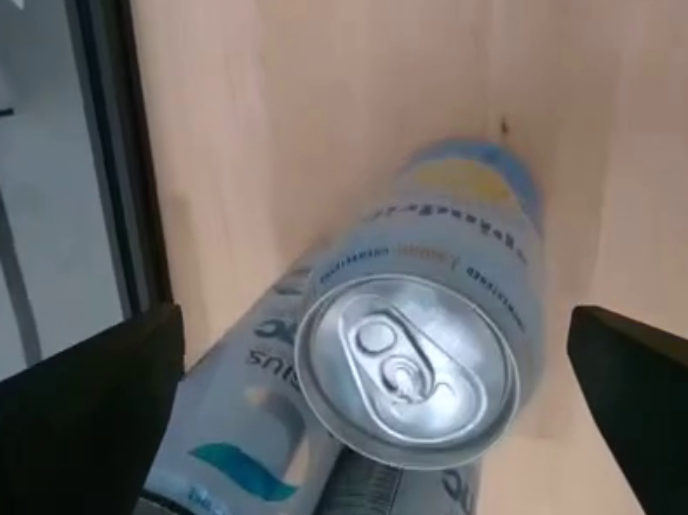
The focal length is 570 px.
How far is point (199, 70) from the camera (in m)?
0.255
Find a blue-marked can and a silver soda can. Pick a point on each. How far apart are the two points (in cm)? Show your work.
Blue-marked can: pixel (248, 454), depth ≈ 14.1 cm
Silver soda can: pixel (422, 338), depth ≈ 12.8 cm
Difference across the image ≈ 5.2 cm
Depth difference = 14.1 - 12.8 = 1.3 cm
Straight-line distance = sqrt(difference across the image^2 + depth difference^2) = sqrt(5.2^2 + 1.3^2) = 5.4 cm
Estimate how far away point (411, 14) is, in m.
0.219
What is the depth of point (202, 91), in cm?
25.8
